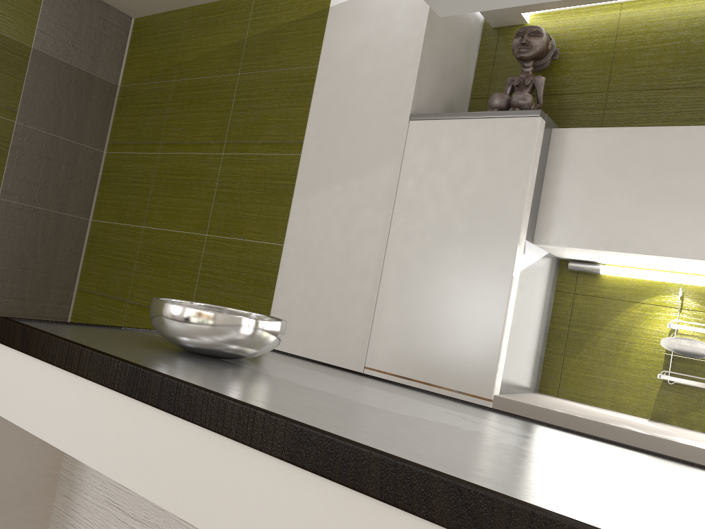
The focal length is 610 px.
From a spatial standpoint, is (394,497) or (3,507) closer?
(394,497)

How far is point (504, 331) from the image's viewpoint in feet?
6.83

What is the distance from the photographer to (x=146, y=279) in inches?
128

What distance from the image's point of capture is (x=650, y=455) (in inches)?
44.5

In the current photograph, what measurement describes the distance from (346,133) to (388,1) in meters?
0.59

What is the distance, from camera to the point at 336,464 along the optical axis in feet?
2.54

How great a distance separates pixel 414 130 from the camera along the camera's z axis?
2.42m

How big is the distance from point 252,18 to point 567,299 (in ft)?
6.70

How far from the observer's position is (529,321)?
226 cm

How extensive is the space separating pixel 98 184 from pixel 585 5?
2792 millimetres

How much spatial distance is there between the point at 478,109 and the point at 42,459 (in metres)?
2.22

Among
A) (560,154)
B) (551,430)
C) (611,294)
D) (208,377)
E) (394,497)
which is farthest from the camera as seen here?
(611,294)

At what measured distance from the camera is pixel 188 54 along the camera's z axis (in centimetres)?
334

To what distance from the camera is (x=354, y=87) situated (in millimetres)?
2627

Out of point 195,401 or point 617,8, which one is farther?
point 617,8

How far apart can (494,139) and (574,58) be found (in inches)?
27.2

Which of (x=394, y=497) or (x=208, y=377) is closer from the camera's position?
(x=394, y=497)

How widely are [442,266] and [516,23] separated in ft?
4.13

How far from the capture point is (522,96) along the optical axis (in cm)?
238

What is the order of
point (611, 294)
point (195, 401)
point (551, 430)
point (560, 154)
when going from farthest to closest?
point (611, 294), point (560, 154), point (551, 430), point (195, 401)

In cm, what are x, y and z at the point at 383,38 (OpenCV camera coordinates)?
(13, -95, 258)

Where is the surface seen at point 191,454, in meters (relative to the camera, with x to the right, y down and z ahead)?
(-0.25, 0.29, 0.93)

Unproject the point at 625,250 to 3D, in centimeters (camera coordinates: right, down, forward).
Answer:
(90, -5, 202)
